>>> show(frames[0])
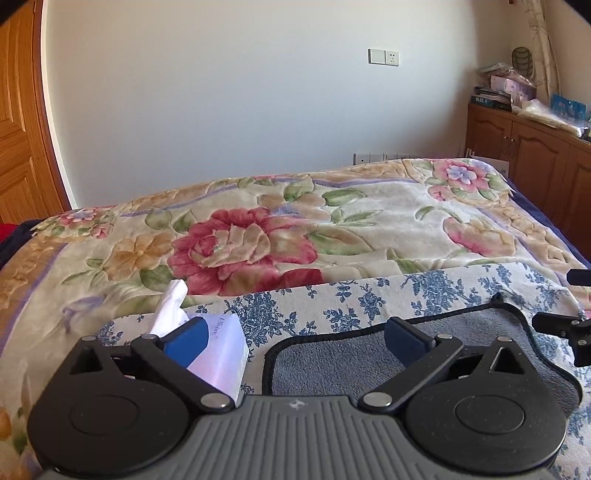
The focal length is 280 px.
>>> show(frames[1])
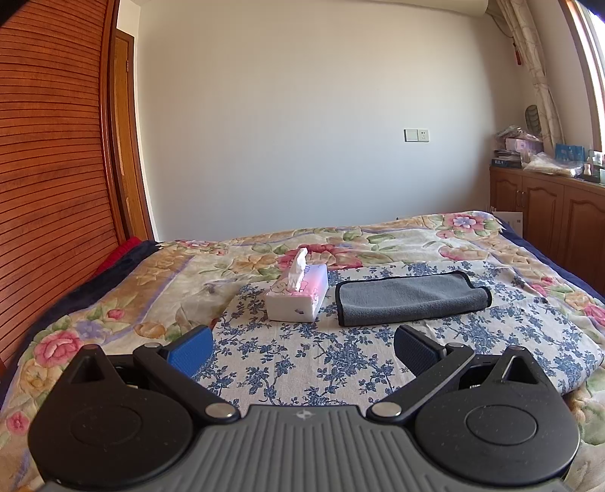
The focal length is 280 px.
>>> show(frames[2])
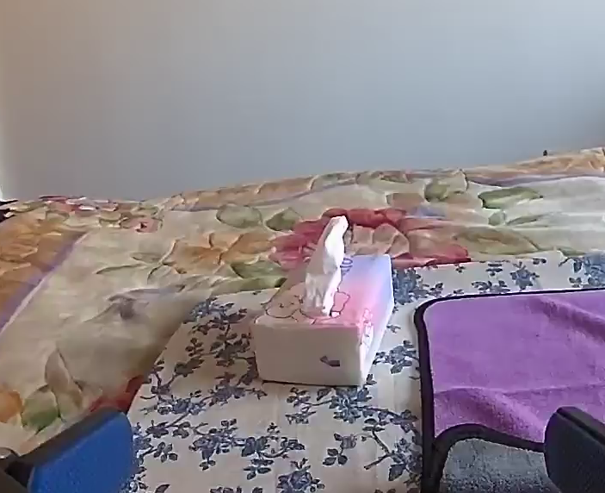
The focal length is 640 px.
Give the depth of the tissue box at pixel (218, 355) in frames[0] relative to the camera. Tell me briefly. Estimated at 19.8cm.
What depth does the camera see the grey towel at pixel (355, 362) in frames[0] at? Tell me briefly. 23.5cm.
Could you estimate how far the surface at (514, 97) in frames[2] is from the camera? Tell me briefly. About 171.6cm.
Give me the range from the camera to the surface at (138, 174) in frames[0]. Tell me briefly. About 128.0cm from the camera.
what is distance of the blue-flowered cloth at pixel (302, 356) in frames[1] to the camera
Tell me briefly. Roughly 40.0cm from the viewpoint.
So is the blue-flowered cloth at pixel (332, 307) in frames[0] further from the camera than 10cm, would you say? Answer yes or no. yes
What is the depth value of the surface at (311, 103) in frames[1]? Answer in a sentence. It's roughly 155.8cm from the lens.
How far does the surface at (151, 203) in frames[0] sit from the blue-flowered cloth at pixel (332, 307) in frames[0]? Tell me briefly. Close to 55.9cm.
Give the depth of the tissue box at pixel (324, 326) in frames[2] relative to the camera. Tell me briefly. Roughly 47.9cm from the viewpoint.
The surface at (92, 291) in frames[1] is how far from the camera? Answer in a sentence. The depth is 60.0cm.
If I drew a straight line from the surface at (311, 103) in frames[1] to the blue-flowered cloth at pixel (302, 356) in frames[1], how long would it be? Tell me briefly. Looks like 161.5cm.
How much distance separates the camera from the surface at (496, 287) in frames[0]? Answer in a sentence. The depth is 30.7cm.
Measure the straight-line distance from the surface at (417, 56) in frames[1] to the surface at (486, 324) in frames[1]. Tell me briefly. 182.8cm
